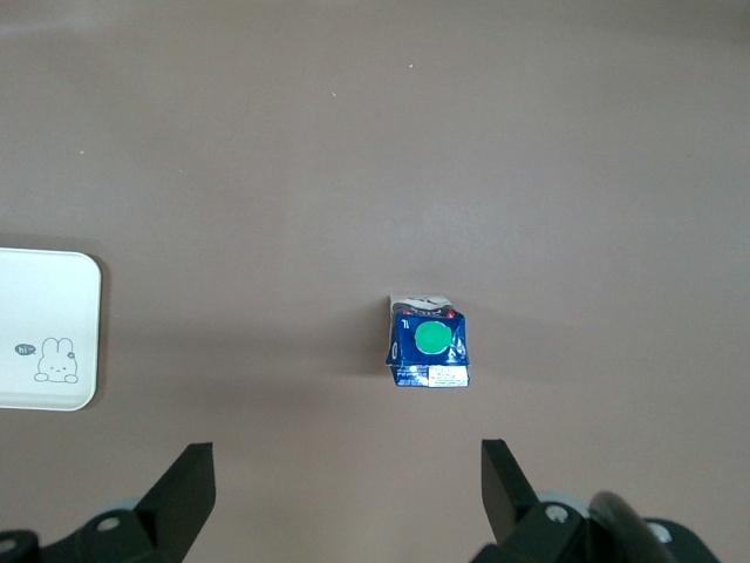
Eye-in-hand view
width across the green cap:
3.5 centimeters
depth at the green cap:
43.8 centimeters
